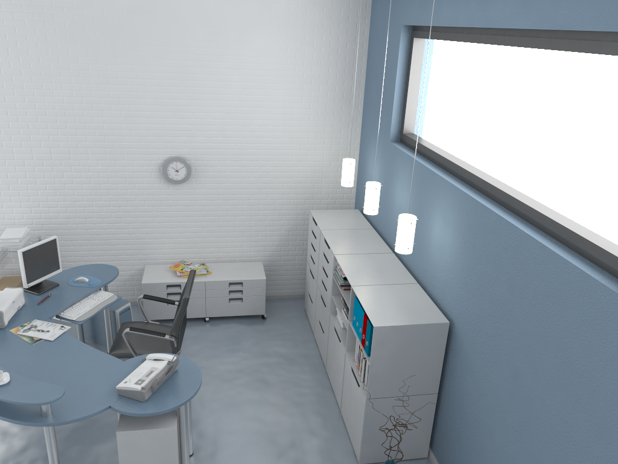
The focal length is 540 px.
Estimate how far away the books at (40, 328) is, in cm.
389.7
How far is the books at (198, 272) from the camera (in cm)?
555.3
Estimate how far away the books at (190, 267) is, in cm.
553.3
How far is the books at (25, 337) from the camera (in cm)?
387.6
